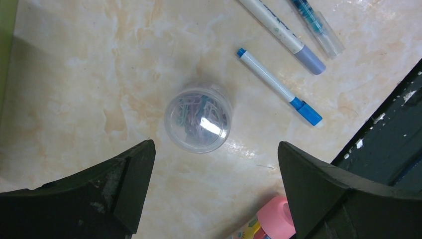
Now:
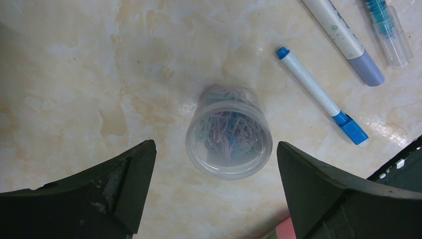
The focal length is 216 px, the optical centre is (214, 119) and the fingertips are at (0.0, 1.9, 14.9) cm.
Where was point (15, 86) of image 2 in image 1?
[40, 94]
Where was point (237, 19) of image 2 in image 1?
[204, 30]
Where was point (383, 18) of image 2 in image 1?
[312, 20]
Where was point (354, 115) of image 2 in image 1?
[309, 101]
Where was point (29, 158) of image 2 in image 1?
[47, 155]
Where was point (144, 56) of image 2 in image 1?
[137, 63]
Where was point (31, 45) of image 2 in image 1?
[54, 61]
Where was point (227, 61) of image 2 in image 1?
[200, 63]
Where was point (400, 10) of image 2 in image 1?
[327, 14]
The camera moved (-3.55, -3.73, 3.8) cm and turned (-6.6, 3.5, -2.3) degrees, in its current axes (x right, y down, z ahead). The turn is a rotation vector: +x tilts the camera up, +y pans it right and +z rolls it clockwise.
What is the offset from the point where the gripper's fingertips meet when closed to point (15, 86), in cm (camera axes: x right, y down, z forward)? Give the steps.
Match in image 1: (40, 94)
Lens distortion: small
Without the rotation = (40, 94) rotated by (6.6, -3.5, 2.3) degrees = (14, 58)
Shift in y = 58 - 86 = -28 px
Pixels from centre = 58 - 119 = -61 px
Depth = (focal length · move down - pixels from centre · move ahead) / shift = (216 · (-3.73) - (-61) · 3.8) / (-28) = (-805.68 - (-231.8)) / (-28) = -573.88 / (-28) = 20.5 cm
Right of the camera ≈ -19.2 cm
Down from the camera ≈ -3.1 cm
From the fingertips = (right, down, depth) - fingertips = (-19.2, -3.1, 20.5) - (0.0, 1.9, 14.9) = (-19.2, -5.0, 5.6) cm
Between the fingers? no
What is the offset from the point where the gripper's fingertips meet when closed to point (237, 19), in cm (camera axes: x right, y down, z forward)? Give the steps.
Match in image 1: (204, 30)
Lens distortion: small
Without the rotation = (204, 30) rotated by (6.6, -3.5, 2.3) degrees = (194, -2)
Shift in x = 194 - 237 = -43 px
Pixels from centre = 194 - 214 = -20 px
Depth = (focal length · move right - pixels from centre · move ahead) / shift = (216 · (-3.55) - (-20) · 3.8) / (-43) = (-766.8 - (-76)) / (-43) = -690.8 / (-43) = 16.1 cm
Right of the camera = (x - centre x) · depth / focal length = (237 - 214) · 16.1 / 216 = 1.7 cm
Down from the camera = (y - centre y) · depth / focal length = (19 - 119) · 16.1 / 216 = -7.5 cm
From the fingertips = (right, down, depth) - fingertips = (1.7, -7.5, 16.1) - (0.0, 1.9, 14.9) = (1.7, -9.4, 1.2) cm
Between the fingers? no
